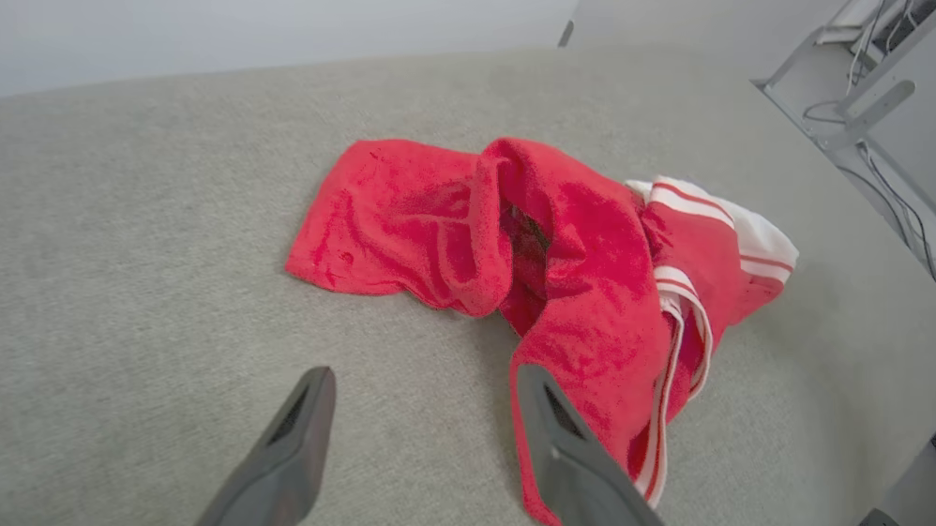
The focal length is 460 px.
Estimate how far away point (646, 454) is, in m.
0.240
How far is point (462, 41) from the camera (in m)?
0.632
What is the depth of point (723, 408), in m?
0.294
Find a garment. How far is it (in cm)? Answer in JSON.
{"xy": [618, 269], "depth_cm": 22.6}
